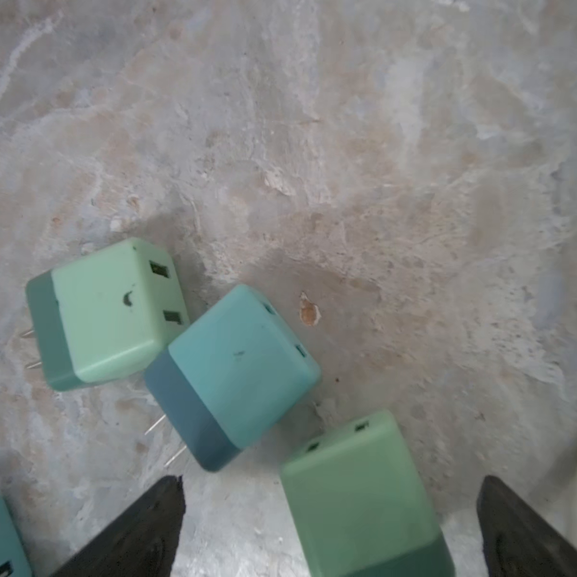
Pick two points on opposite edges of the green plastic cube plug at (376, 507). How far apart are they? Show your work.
Physical size ≈ 4.0 cm
Edges: (298, 535), (425, 491)
Apparent size = √((425 − 298)² + (535 − 491)²) = 134 px
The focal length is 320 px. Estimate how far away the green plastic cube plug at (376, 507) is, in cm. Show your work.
Depth = focal length × physical size ÷ apparent size = 320 × 4.0 ÷ 134 = 9.6 cm
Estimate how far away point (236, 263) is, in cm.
13.3
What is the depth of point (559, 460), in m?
0.112
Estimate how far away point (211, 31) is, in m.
0.143
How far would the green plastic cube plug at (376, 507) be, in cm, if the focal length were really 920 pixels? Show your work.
Depth = focal length × physical size ÷ apparent size = 920 × 4.0 ÷ 134 = 27.5 cm
